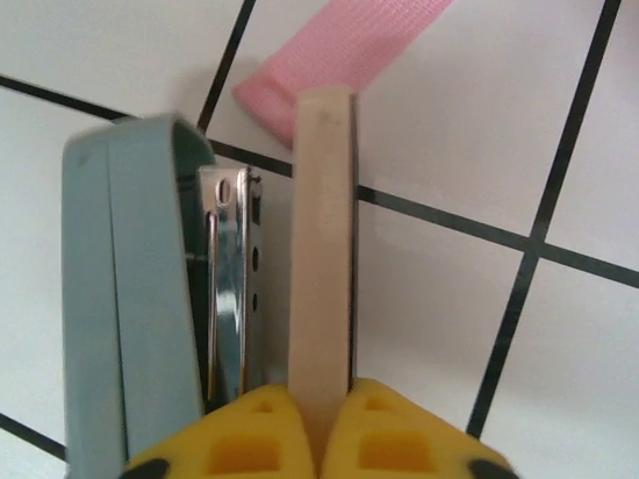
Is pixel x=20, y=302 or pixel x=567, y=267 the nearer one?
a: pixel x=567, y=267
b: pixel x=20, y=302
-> a
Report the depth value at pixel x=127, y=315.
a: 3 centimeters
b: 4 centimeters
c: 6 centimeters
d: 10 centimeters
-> d
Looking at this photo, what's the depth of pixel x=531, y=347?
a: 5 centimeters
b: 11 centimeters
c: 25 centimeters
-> b
